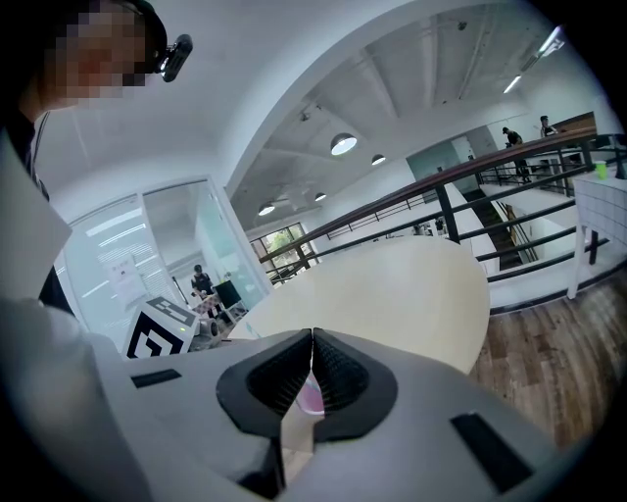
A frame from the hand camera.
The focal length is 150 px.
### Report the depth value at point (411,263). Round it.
Along the camera's viewing axis, point (411,263) is 44 centimetres out.

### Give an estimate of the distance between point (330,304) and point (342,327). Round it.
The segment joining point (330,304) and point (342,327) has a length of 14 centimetres.

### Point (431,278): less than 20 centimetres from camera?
No.

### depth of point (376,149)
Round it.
Along the camera's viewing axis, point (376,149) is 497 centimetres out.

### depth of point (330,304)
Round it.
Point (330,304) appears at a camera distance of 48 centimetres.

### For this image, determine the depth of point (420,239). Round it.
Point (420,239) appears at a camera distance of 58 centimetres.

